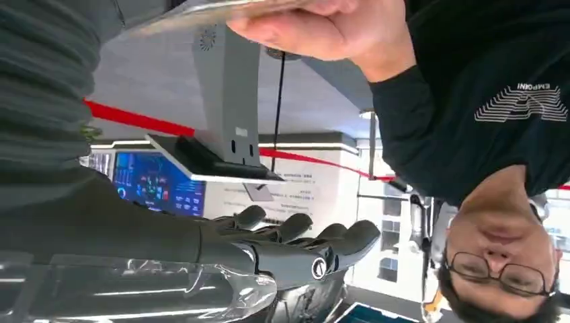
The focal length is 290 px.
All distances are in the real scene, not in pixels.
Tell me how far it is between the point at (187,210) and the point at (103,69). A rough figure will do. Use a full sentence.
The actual distance between the point at (187,210) and the point at (103,69) is close to 4.5 m.

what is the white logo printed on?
it's on the front of a black top.

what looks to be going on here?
someone setting up or testing a robot hand, by the looks of it

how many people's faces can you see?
just one

